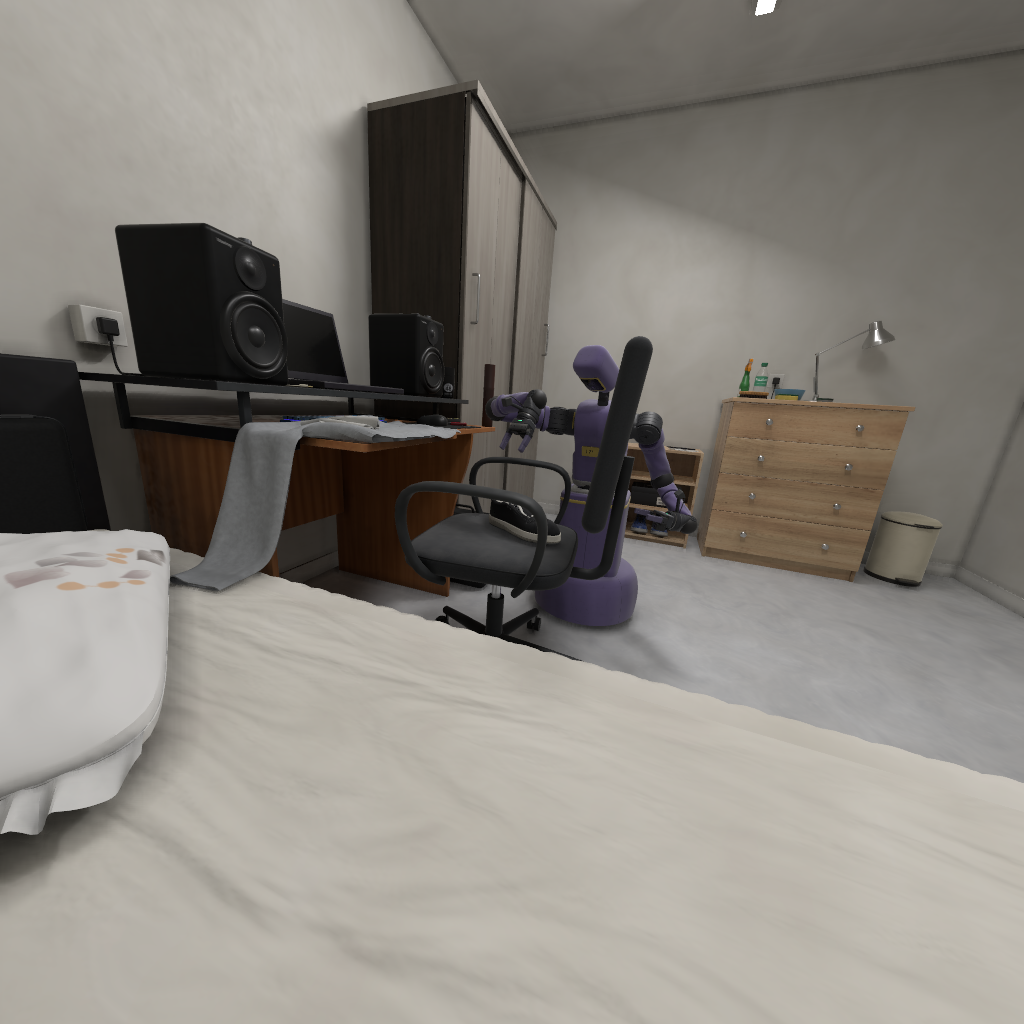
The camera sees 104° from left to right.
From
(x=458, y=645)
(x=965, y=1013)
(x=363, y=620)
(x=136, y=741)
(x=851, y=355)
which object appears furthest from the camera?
(x=851, y=355)

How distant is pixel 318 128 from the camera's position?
151.9cm

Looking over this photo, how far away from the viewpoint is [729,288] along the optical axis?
2.456 m

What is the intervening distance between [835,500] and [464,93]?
8.412 feet

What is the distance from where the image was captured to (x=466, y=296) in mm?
1758

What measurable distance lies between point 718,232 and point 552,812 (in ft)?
10.178

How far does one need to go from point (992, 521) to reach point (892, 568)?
0.588m

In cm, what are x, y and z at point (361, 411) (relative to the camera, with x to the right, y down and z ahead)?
(-74.9, -50.0, 196.7)

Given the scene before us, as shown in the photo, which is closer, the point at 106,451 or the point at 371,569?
the point at 106,451

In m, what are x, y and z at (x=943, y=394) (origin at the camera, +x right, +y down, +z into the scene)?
(2.426, -0.661, 2.223)

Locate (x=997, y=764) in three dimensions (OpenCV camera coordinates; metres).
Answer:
(1.283, 0.667, 1.045)

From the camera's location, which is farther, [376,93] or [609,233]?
[609,233]

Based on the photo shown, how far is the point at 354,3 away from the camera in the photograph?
62.29 inches

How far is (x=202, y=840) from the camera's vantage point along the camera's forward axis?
32.3 centimetres

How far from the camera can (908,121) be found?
2038mm

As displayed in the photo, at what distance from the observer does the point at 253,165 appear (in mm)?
1321

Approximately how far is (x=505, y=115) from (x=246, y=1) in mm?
1782

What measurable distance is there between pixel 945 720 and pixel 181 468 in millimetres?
2313

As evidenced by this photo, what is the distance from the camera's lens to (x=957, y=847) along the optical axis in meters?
0.359

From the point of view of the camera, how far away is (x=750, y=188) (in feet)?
7.595

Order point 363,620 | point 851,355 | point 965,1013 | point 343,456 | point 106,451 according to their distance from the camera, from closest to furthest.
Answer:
point 965,1013, point 363,620, point 106,451, point 343,456, point 851,355

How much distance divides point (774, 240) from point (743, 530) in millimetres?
1718

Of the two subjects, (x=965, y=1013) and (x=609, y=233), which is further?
(x=609, y=233)
